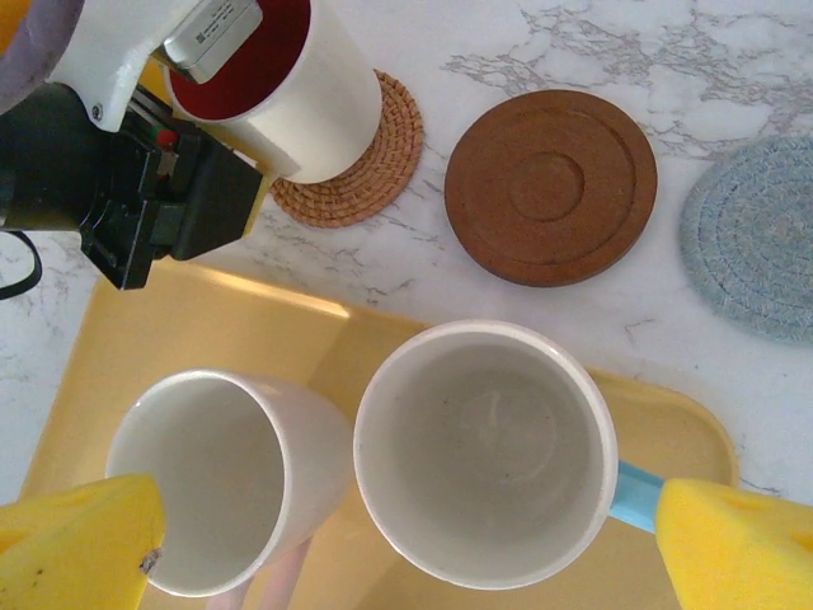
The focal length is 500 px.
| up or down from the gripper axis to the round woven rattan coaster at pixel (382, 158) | Up |
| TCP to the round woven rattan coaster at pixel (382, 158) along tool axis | 0.241 m |
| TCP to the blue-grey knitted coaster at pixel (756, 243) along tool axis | 0.160 m |
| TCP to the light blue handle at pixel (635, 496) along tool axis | 0.045 m |
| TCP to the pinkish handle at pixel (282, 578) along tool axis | 0.081 m |
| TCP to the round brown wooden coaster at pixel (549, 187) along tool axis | 0.201 m |
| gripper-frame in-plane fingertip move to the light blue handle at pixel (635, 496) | 0.069 m to the right; 0.043 m down |
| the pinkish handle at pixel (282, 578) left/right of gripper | Left |
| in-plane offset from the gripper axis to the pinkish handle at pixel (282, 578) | 0.057 m to the left; 0.130 m down |
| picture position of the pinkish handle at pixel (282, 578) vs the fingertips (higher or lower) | Lower |
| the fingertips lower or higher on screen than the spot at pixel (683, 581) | Higher |
